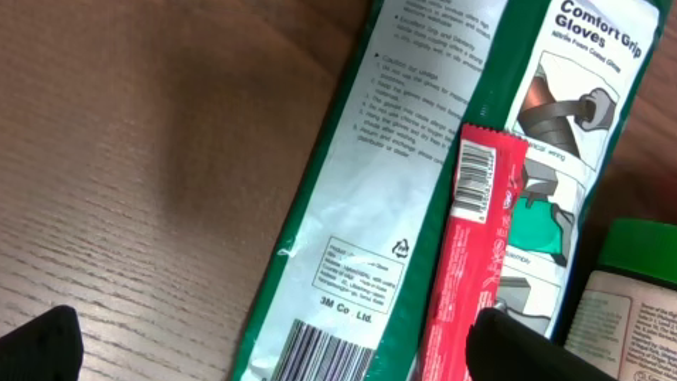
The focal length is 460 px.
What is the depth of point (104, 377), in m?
0.193
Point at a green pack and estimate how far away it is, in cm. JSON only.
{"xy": [517, 16], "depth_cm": 20.0}
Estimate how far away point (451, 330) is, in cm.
19.0
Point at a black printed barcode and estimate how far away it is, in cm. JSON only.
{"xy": [322, 366], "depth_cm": 19.2}
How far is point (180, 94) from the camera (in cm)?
19.5
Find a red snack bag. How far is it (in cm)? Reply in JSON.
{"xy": [492, 150], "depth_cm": 19.6}
